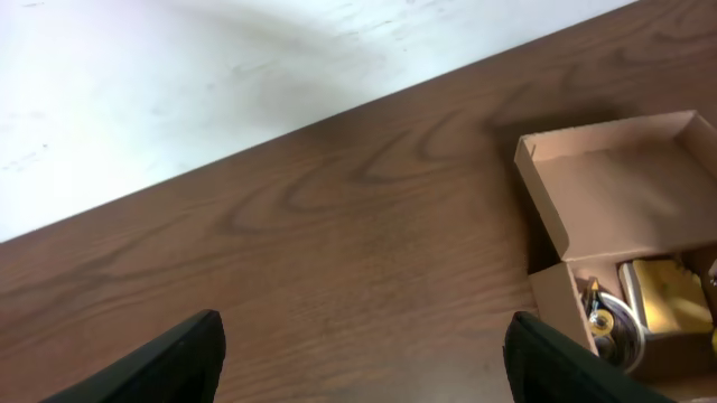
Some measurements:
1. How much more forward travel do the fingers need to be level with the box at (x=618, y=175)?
~12.6 in
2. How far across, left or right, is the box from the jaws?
11.8 in right
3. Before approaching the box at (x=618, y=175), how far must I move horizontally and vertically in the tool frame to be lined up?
11.8 in right, 3.3 in down
